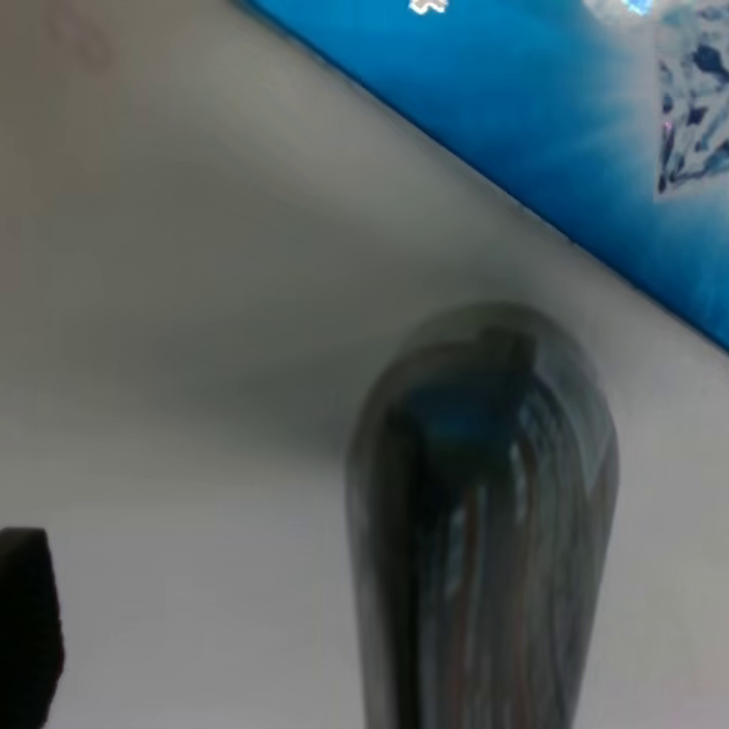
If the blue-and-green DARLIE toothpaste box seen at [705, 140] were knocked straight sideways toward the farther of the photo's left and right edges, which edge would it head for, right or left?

Left

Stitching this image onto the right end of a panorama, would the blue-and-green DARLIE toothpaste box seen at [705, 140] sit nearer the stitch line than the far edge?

No

